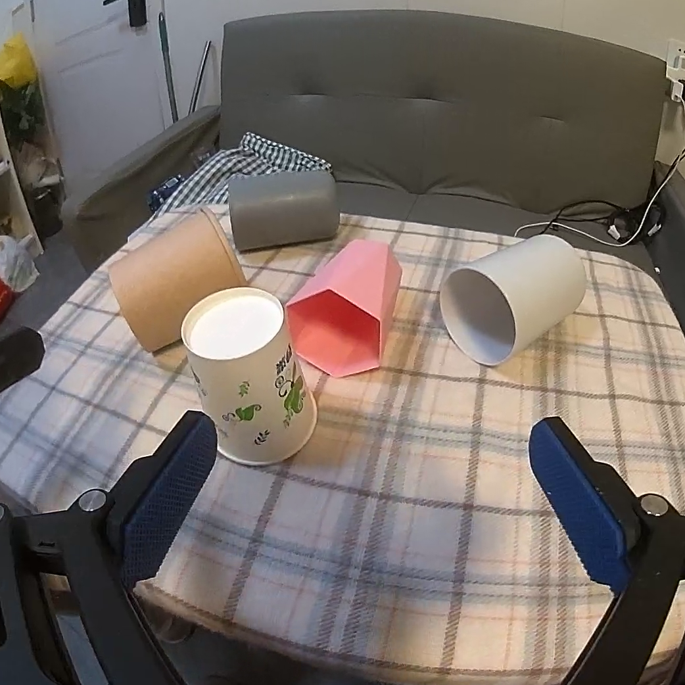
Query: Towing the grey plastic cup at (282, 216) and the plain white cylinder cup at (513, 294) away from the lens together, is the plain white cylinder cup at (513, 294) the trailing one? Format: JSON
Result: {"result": "yes"}
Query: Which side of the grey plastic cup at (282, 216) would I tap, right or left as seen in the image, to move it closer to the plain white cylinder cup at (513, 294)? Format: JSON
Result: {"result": "left"}
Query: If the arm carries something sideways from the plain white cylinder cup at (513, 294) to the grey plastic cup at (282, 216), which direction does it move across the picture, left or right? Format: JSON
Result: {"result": "left"}
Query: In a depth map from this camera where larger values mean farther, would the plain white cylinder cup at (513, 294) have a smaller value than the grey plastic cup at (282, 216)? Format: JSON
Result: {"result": "yes"}
